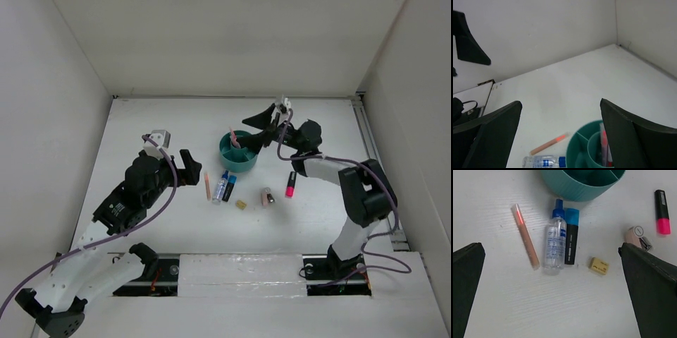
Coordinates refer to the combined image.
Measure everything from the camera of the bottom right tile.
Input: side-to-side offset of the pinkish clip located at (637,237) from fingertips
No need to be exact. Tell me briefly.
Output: For the pinkish clip located at (637,237): 16 cm right.
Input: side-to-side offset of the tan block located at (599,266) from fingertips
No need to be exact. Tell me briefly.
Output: For the tan block located at (599,266): 8 cm right.
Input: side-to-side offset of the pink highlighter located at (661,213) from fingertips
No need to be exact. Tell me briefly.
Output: For the pink highlighter located at (661,213): 23 cm right.
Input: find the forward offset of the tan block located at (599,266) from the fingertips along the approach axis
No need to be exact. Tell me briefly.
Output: Roughly 12 cm.
